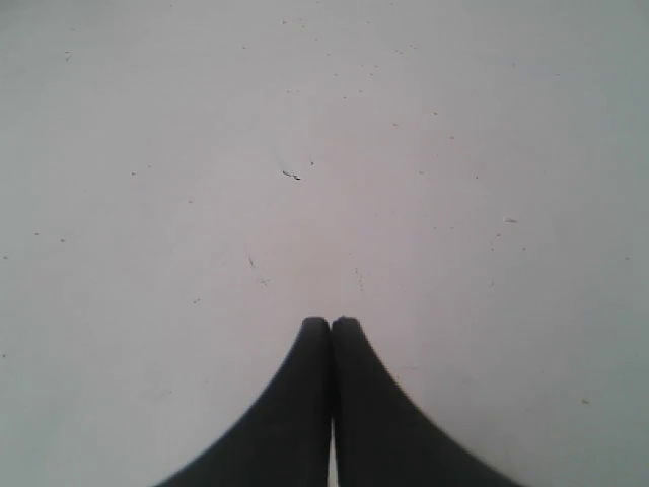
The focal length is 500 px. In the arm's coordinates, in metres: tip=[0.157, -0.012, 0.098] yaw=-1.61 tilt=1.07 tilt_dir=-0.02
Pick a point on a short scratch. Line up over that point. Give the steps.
Short scratch: at (292, 176)
Spot straight below the gripper: (335, 477)
Gap right in the picture ≈ -0.024 m
Gap up in the picture ≈ 0.175 m
Picture right, in the arm's axes = (cos(yaw), sin(yaw)) = (cos(-1.61), sin(-1.61)) = (-0.039, -0.999)
Picture up, in the arm's axes = (-sin(yaw), cos(yaw)) = (0.999, -0.039)
Move = gap right × picture right + gap up × picture up = -0.024 × (-0.039, -0.999) + 0.175 × (0.999, -0.039) = (0.176, 0.017) m
New position = tip + move = (0.157, -0.012) + (0.176, 0.017) = (0.333, 0.005) m
Length of the move = √(0.176² + 0.017²) = 0.177 m
Lined up to begin with (within 0.02 m)? 0.177 ≥ 0.02, so no
